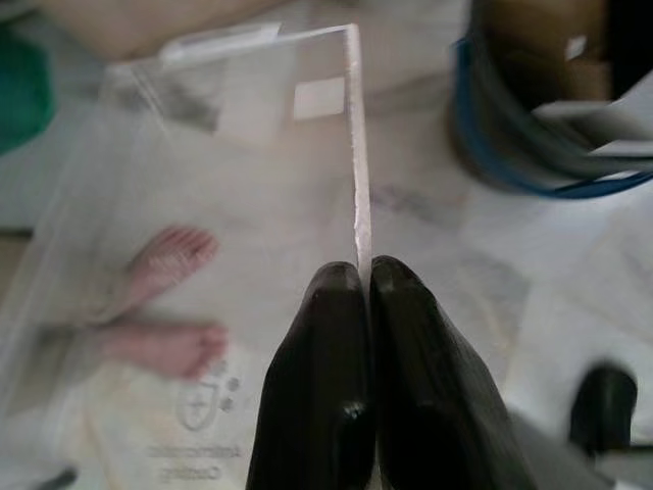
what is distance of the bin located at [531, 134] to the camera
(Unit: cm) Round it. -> 39 cm
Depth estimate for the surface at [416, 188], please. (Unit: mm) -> 674 mm
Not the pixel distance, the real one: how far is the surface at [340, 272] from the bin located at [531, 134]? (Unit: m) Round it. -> 0.38 m
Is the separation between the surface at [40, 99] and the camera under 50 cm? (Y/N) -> N
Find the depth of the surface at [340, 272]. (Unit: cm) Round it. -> 8 cm
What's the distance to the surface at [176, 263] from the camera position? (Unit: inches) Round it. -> 27 in
